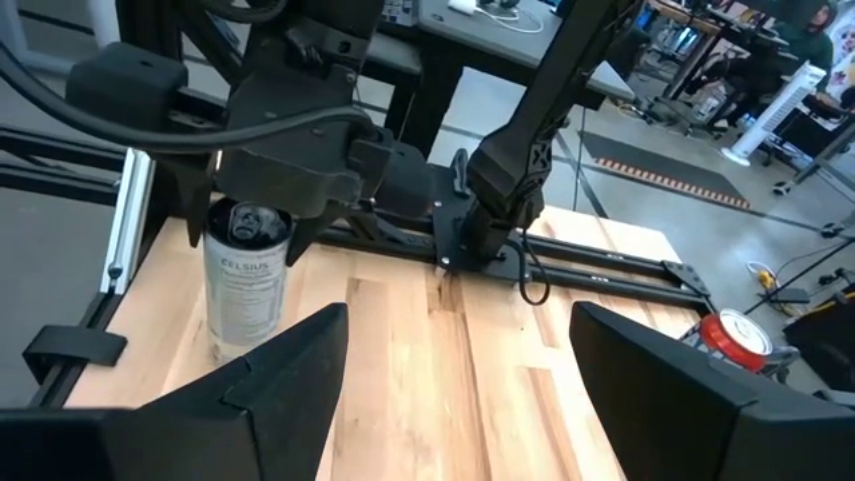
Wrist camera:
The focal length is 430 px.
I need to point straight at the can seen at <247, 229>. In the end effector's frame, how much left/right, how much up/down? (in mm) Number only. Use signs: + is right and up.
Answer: [-125, -34]
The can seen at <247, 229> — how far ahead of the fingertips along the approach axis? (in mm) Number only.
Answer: 169
